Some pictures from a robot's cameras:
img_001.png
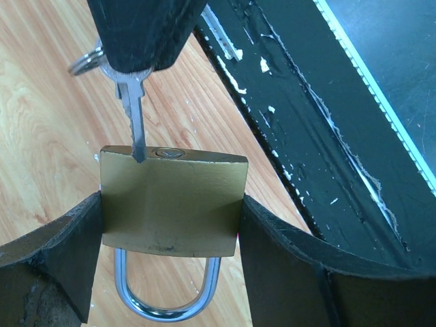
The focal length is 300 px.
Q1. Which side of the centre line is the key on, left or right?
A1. left

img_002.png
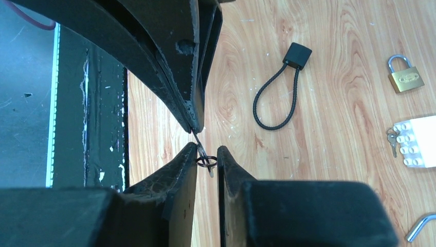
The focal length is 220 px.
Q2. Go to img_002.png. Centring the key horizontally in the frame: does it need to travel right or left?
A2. left

